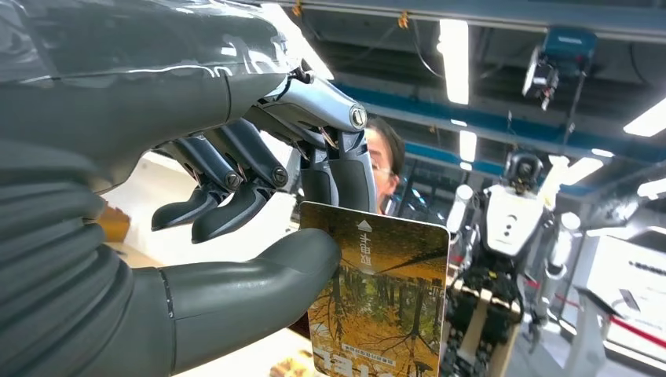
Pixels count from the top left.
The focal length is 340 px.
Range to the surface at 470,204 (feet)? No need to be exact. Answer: approximately 6 feet
